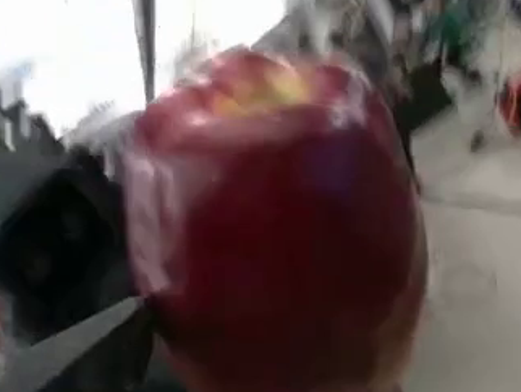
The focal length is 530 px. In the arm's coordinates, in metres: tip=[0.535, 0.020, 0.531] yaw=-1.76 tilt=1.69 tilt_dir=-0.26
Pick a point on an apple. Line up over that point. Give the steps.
Apple: at (274, 240)
Where the gripper would land: (336, 330)
Offset right in the picture ≈ -0.001 m
Offset up in the picture ≈ -0.001 m
Picture right, in the arm's axes = (cos(yaw), sin(yaw)) = (cos(-1.76), sin(-1.76)) = (-0.188, -0.982)
Picture up, in the arm's axes = (-sin(yaw), cos(yaw)) = (0.982, -0.188)
Move = offset right × picture right + offset up × picture up = -0.001 × (-0.188, -0.982) + (-0.001) × (0.982, -0.188) = (-0.001, 0.001) m
Goal = tip + move = (0.535, 0.020) + (-0.001, 0.001) = (0.534, 0.021) m
Length of the move = √((-0.001)² + 0.001²) = 0.001 m
Lined up to begin with (within 0.02 m)? 0.001 < 0.02, so yes
